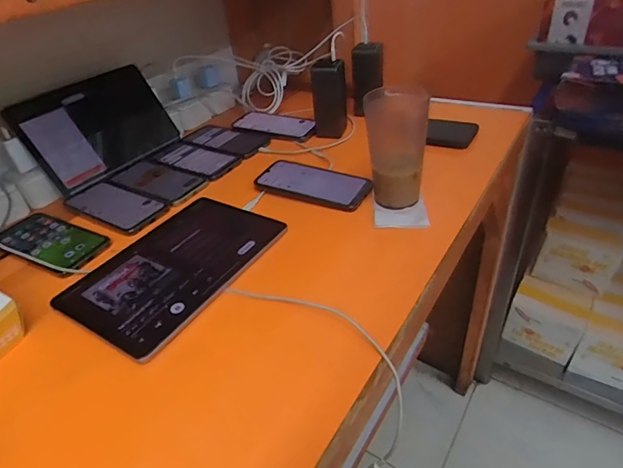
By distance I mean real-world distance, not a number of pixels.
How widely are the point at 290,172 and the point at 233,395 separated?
345mm

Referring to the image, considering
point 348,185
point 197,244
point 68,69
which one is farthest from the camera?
point 68,69

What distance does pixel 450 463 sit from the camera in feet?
3.520

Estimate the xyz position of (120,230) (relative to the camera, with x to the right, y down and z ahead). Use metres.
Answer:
(-0.269, -0.005, 0.592)

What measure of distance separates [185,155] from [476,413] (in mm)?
1029

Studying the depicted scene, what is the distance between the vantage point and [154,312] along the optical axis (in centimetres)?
45.7

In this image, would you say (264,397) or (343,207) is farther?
(343,207)

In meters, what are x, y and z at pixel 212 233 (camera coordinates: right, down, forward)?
(-0.132, 0.000, 0.561)

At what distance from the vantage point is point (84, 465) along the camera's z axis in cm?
37.1

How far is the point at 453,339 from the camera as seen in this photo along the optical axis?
3.927 feet

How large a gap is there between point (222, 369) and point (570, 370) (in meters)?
1.037

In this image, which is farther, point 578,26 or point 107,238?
point 578,26

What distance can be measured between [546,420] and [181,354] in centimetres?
112.6

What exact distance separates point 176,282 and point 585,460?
1.133 m

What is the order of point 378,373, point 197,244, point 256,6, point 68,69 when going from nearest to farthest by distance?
point 378,373 → point 197,244 → point 68,69 → point 256,6

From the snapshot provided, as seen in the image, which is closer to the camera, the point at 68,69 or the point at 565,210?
the point at 68,69

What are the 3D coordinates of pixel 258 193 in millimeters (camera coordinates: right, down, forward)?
(-80, -60, 633)

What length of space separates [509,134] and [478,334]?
1.861ft

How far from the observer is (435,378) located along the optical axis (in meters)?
1.296

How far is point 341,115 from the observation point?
0.750 m

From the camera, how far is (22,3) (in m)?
0.379

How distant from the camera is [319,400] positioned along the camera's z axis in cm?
41.3

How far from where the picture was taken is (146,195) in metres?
0.662
